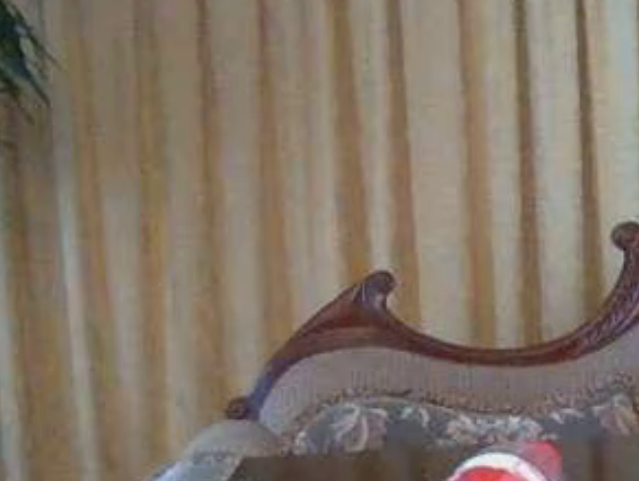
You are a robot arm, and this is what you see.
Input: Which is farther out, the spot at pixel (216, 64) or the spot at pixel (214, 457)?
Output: Of the spot at pixel (216, 64) and the spot at pixel (214, 457), the more remote from the camera is the spot at pixel (216, 64).
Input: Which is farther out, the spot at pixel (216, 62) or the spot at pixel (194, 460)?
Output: Of the spot at pixel (216, 62) and the spot at pixel (194, 460), the more remote from the camera is the spot at pixel (216, 62).
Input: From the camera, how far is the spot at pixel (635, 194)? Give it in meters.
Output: The camera sees the spot at pixel (635, 194) at a depth of 2.27 m.
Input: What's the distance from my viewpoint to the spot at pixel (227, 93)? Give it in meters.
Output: From the viewpoint of this photo, the spot at pixel (227, 93) is 2.42 m away.
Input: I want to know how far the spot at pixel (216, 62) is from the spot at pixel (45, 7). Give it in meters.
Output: The spot at pixel (216, 62) and the spot at pixel (45, 7) are 0.47 m apart.
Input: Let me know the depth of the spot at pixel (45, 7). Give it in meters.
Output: From where the picture was taken, the spot at pixel (45, 7) is about 2.45 m away.
